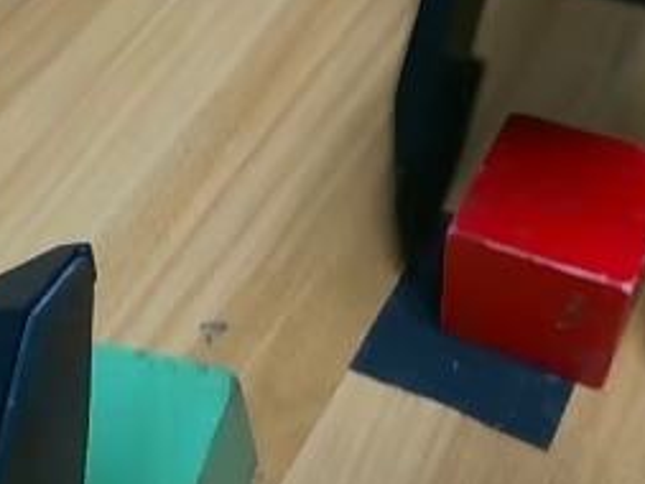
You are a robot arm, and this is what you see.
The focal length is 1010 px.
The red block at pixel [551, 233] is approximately forty-one millimetres in width.
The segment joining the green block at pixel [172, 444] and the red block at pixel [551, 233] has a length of ninety-four millimetres.
